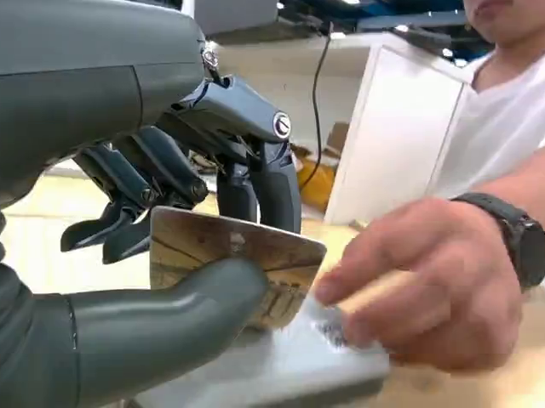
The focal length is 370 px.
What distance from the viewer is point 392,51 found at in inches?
17.40

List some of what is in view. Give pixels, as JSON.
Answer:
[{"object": "card", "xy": [261, 251]}]

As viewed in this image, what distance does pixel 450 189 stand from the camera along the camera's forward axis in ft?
1.910

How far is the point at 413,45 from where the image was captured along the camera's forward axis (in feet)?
1.480

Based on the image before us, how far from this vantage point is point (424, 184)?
542mm
